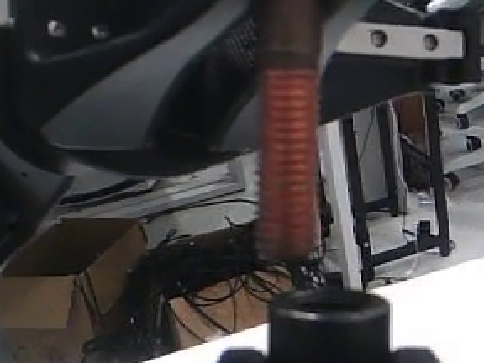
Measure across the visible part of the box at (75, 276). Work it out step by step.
Actual size ≈ 44.7 cm
Edge pixels: (13, 353), (121, 221)
Apparent size = √((121 - 13)² + (353 - 221)²) = 171 px
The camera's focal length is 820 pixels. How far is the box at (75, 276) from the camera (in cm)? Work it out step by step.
Depth = focal length · actual size / apparent size = 820 · 44.7 / 171 = 214.4 cm
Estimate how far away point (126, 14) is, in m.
0.158
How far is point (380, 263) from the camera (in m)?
2.325
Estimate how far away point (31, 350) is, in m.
2.093
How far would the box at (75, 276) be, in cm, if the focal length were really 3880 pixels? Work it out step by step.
Depth = focal length · actual size / apparent size = 3880 · 44.7 / 171 = 1014.2 cm
